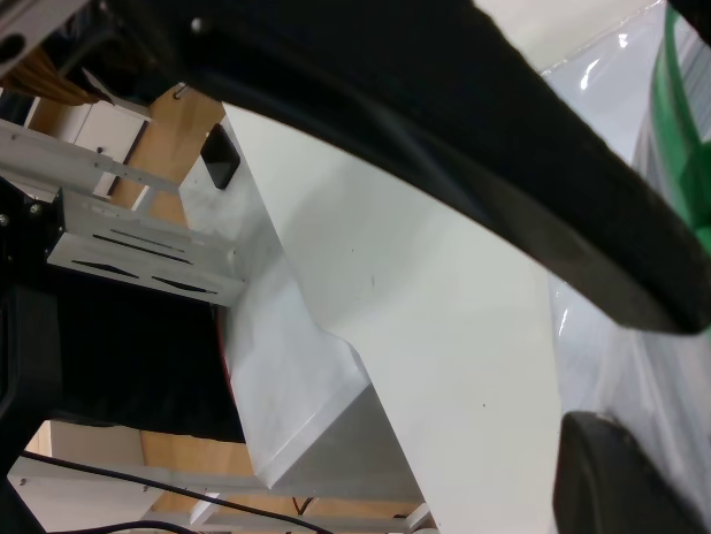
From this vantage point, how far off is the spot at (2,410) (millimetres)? 424 mm.
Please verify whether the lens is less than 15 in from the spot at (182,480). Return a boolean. False
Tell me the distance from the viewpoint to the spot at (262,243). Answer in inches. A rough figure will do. 45 in.
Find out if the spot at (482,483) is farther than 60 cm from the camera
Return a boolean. False
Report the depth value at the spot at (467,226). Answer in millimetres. 394 mm.
